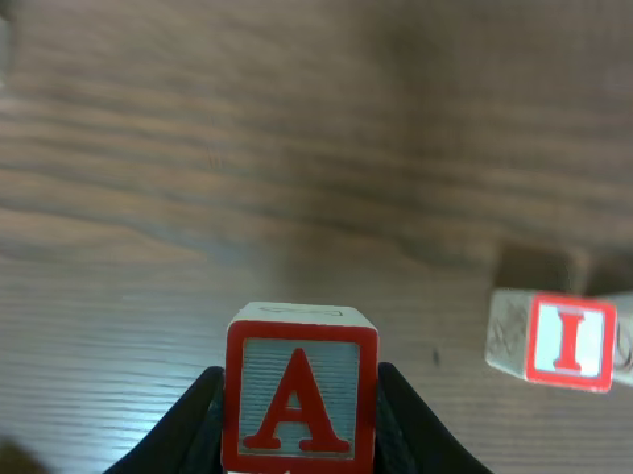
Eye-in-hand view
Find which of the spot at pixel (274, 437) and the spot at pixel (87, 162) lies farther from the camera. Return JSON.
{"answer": "spot at pixel (87, 162)"}
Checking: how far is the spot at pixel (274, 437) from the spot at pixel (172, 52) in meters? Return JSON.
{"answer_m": 0.166}
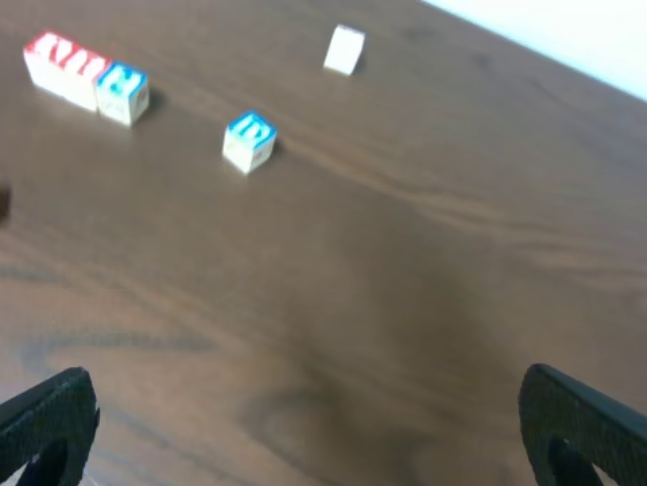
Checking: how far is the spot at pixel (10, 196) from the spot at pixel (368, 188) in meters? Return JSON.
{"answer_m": 0.278}
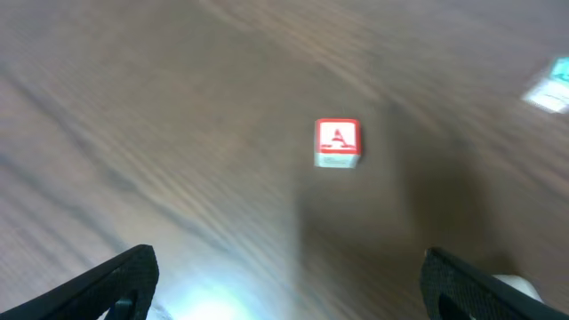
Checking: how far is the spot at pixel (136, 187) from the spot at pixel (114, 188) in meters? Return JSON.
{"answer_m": 0.020}
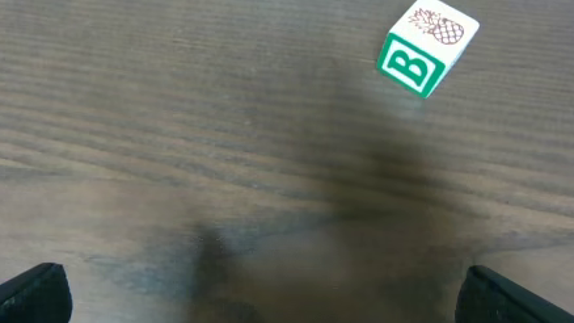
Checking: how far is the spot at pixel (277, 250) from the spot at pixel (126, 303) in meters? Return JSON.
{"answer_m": 0.064}
